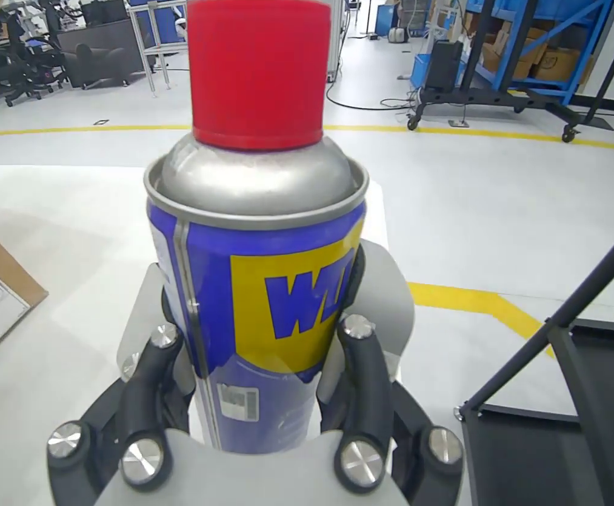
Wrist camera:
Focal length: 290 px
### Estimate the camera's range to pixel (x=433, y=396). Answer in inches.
30.5

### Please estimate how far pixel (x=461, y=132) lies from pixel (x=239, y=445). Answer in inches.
95.5

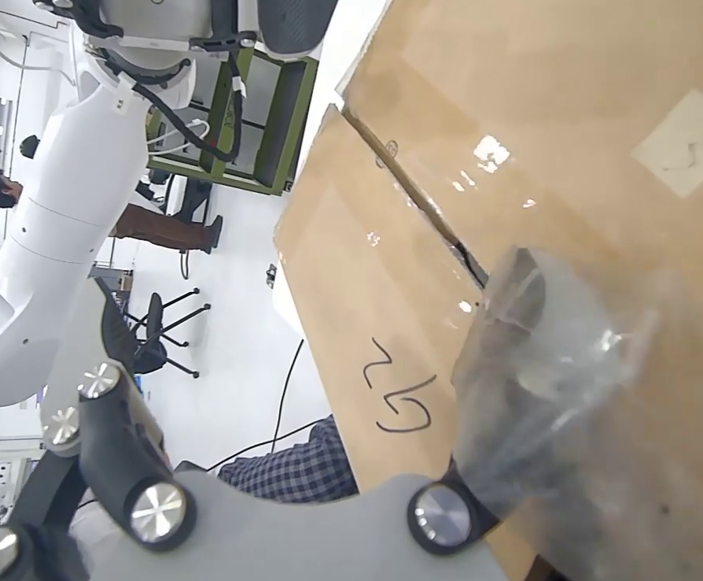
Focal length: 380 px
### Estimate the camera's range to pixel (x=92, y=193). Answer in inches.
10.7

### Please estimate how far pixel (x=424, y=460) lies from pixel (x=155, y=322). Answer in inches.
119.4

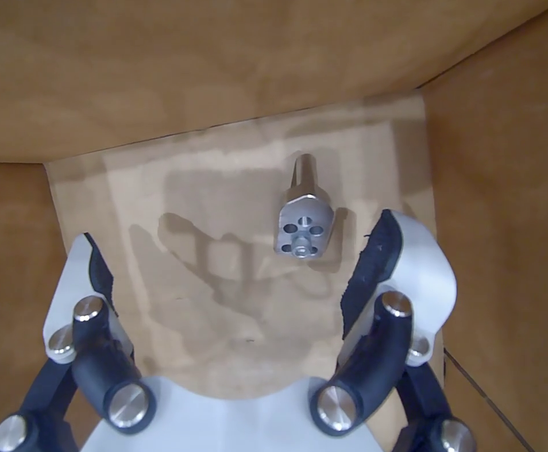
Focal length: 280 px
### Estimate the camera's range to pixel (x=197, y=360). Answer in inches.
6.6

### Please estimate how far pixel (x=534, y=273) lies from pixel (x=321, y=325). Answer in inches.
4.0

